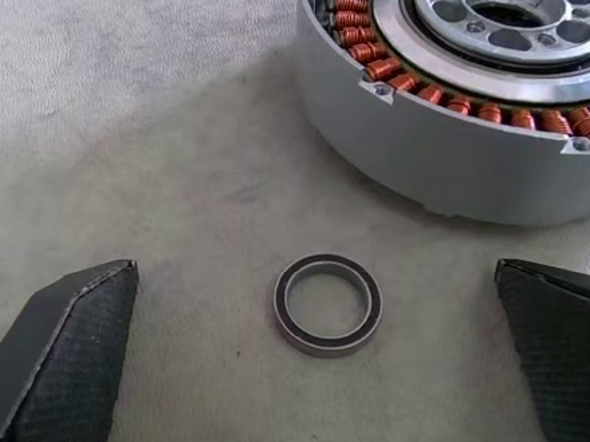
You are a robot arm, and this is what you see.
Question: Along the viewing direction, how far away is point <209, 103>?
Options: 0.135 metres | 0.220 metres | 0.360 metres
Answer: 0.135 metres

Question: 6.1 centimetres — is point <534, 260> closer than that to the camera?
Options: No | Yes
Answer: No

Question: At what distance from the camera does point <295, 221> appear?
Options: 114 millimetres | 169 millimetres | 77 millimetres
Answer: 114 millimetres

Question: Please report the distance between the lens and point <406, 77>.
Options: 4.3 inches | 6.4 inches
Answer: 4.3 inches

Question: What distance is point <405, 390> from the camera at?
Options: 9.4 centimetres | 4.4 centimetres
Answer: 9.4 centimetres

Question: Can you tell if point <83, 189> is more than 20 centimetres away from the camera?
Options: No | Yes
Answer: No

